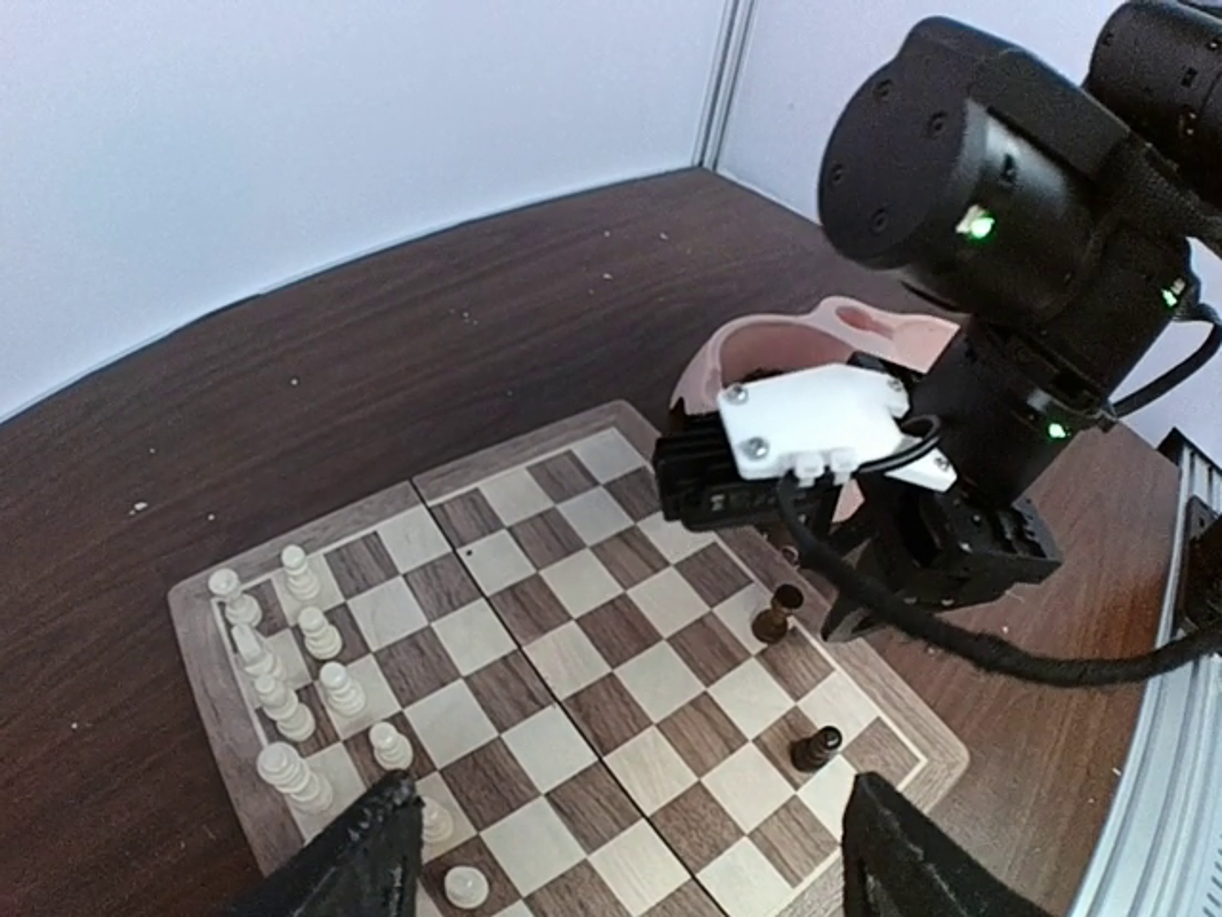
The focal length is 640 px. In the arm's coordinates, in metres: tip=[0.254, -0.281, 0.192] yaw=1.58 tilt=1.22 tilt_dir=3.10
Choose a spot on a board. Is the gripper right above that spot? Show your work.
Board: pixel (575, 677)
Going straight down, the gripper lands: below the image
Offset right in the image ≈ -0.005 m
Offset up in the image ≈ 0.101 m
Image right, in the arm's axes = (cos(yaw), sin(yaw)) = (cos(1.58), sin(1.58)) = (-0.009, 1.000)
Image up, in the arm's axes = (-sin(yaw), cos(yaw)) = (-1.000, -0.009)
Move = offset right × image right + offset up × image up = -0.005 × (-0.009, 1.000) + 0.101 × (-1.000, -0.009) = (-0.101, -0.006) m
New position = tip + move = (0.254, -0.281) + (-0.101, -0.006) = (0.153, -0.287) m
Length of the move = √((-0.101)² + (-0.006)²) = 0.101 m
Lined up (within 0.02 m)? 0.101 ≥ 0.02, so no
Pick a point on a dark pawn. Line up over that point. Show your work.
Dark pawn: pixel (812, 753)
Going straight down, the gripper lands: below the image
Offset right in the image ≈ 0.094 m
Offset up in the image ≈ 0.063 m
Image right, in the arm's axes = (cos(yaw), sin(yaw)) = (cos(1.58), sin(1.58)) = (-0.009, 1.000)
Image up, in the arm's axes = (-sin(yaw), cos(yaw)) = (-1.000, -0.009)
Move = offset right × image right + offset up × image up = 0.094 × (-0.009, 1.000) + 0.063 × (-1.000, -0.009) = (-0.064, 0.093) m
New position = tip + move = (0.254, -0.281) + (-0.064, 0.093) = (0.190, -0.188) m
Length of the move = √((-0.064)² + 0.093²) = 0.113 m
Lined up before moving (within 0.02 m)? 0.113 ≥ 0.02, so no
